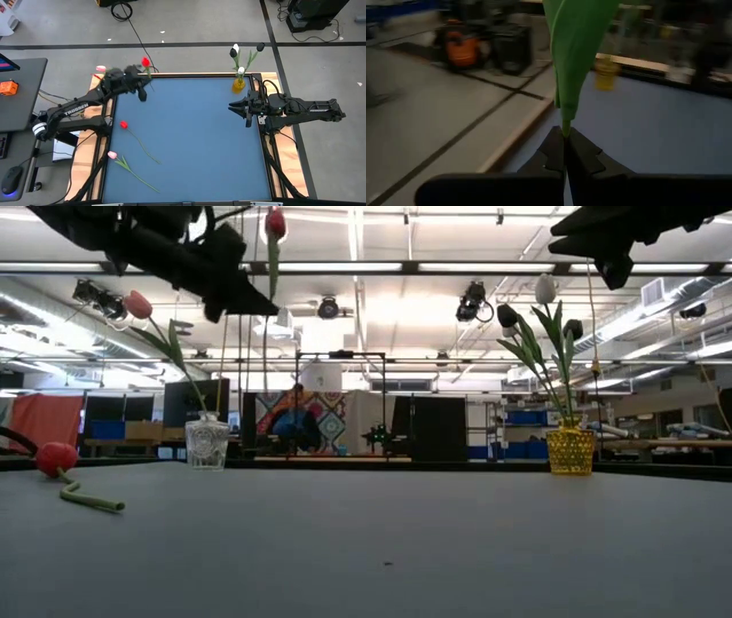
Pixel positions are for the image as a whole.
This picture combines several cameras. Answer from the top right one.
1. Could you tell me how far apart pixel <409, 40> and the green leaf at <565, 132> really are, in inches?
188 in.
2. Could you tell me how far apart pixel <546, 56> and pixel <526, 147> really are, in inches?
108 in.
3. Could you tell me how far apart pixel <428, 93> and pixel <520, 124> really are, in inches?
51 in.
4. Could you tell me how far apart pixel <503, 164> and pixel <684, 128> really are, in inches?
17 in.
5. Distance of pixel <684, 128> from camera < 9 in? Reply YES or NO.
NO.
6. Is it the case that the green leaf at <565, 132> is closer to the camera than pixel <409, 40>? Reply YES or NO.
YES.
